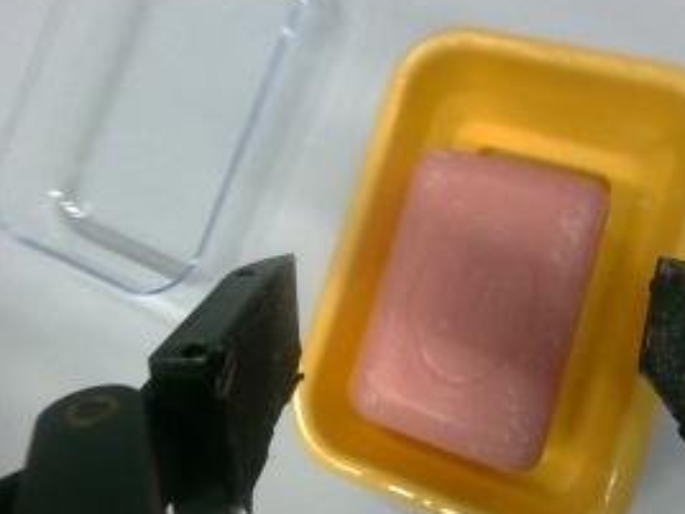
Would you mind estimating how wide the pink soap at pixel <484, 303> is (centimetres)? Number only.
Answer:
5.1
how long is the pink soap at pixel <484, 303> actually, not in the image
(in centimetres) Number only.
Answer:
7.8
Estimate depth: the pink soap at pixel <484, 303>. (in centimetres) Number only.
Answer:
14.1
